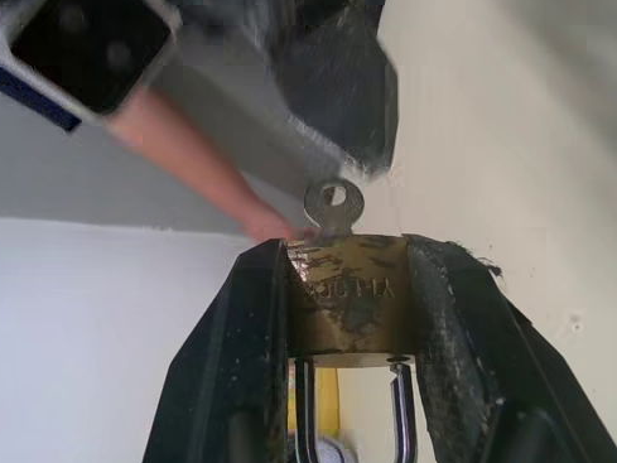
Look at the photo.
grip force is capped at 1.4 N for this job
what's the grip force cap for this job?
the grip force is capped at 1.4 N.
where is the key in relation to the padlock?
stuck in the end of the padlock
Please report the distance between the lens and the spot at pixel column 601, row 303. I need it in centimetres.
20.5 centimetres.
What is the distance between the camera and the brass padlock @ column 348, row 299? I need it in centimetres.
9.2 centimetres.
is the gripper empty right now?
no, it's holding something
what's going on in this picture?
a dark two-fingered gripper is holding a worn brass padlock with a key in it, with a blurry arm and some dark objects behind it.
